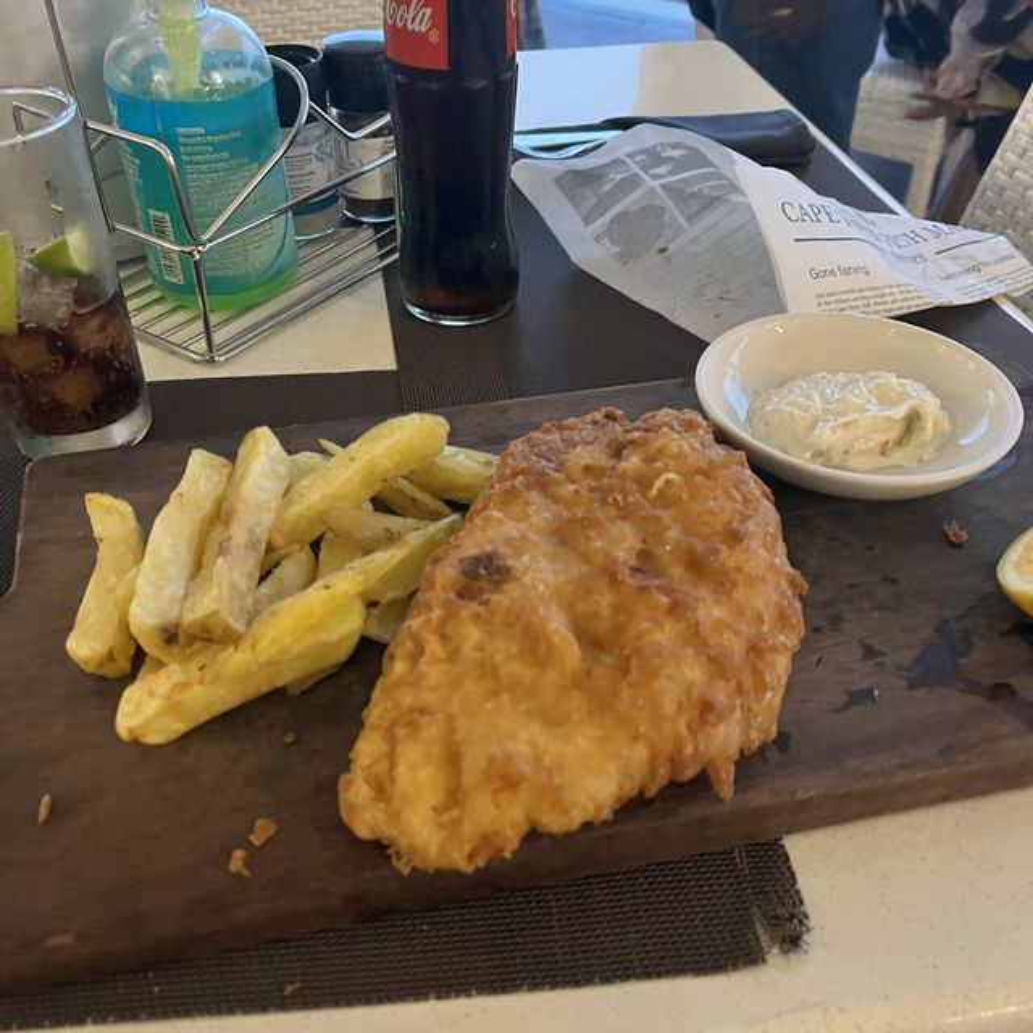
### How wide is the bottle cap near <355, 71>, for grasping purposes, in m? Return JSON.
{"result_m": 0.04}

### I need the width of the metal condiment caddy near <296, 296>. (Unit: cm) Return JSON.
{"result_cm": 15}

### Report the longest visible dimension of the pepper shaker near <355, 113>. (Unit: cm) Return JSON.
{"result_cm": 10}

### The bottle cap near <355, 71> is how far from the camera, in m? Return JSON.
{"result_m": 0.82}

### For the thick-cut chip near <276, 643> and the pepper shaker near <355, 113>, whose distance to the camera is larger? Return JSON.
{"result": "pepper shaker"}

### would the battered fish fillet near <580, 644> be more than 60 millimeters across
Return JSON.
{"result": true}

